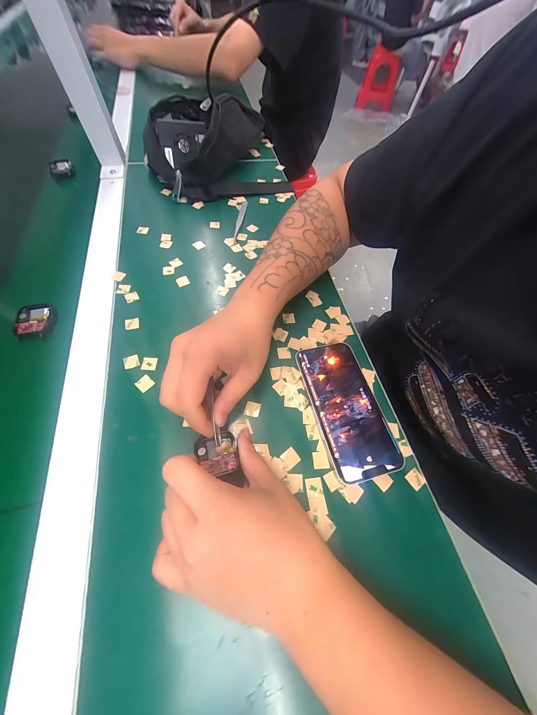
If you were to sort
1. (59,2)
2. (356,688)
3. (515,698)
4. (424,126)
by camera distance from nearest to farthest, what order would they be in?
(356,688) < (515,698) < (424,126) < (59,2)

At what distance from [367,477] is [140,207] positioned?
495 mm

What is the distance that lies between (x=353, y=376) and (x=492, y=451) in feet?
0.412

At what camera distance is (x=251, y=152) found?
49.9cm

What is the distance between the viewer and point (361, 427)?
240 mm

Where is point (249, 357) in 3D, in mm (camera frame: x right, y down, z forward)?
(-17, 0, 209)

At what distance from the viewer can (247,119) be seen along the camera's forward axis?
47.2 centimetres

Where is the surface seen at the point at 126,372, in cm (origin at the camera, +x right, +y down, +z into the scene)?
(-15.4, 1.7, 25.5)

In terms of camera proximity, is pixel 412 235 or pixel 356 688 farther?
pixel 412 235

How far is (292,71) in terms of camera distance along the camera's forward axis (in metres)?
0.692

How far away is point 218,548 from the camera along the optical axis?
0.463 ft

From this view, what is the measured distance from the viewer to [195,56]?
70.2cm

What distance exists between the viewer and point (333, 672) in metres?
0.132

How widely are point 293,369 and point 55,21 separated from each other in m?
0.543

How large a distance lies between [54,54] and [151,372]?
1.589ft

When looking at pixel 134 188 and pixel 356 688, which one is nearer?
pixel 356 688

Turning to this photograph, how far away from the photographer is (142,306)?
11.81 inches

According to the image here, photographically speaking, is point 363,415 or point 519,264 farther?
point 363,415

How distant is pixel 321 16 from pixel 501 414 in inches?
41.44

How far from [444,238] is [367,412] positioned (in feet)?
0.568

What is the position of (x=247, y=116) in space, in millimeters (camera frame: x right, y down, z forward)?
(-42, -485, 473)

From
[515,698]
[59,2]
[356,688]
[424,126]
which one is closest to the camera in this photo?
[356,688]

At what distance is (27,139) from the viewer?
35.19 inches
